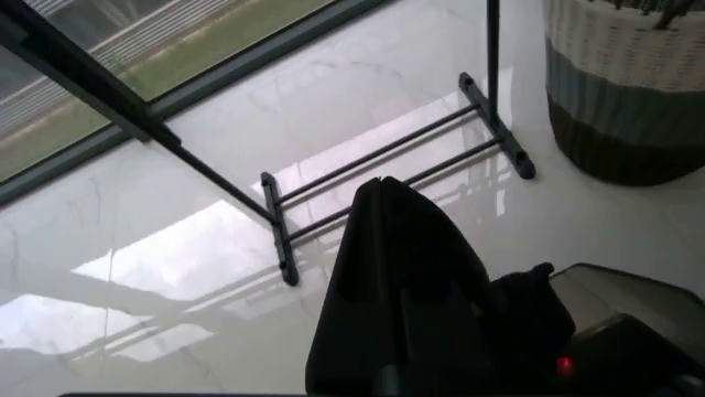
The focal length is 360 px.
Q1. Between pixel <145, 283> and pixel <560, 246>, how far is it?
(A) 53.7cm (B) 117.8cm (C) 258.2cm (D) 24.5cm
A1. B

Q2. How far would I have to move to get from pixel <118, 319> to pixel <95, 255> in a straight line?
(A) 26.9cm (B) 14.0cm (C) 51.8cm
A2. A

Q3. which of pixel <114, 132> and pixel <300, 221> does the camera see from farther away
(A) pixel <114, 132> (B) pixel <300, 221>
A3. A

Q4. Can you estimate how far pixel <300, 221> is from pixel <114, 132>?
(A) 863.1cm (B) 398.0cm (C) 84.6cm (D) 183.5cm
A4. C

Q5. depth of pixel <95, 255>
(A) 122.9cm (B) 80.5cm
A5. A

